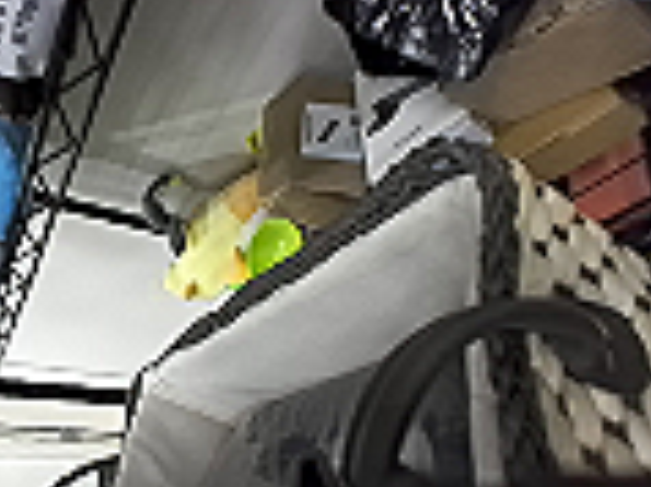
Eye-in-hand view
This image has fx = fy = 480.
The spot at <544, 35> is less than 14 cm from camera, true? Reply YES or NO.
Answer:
NO
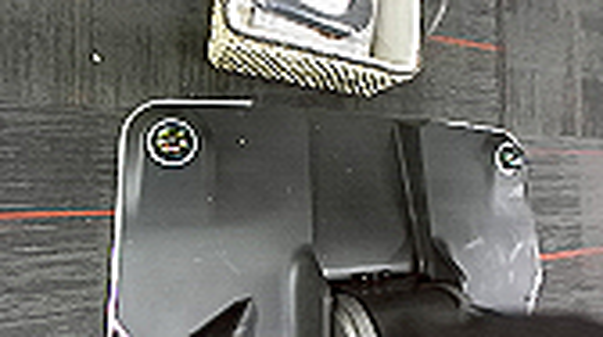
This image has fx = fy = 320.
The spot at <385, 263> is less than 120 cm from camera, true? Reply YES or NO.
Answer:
YES
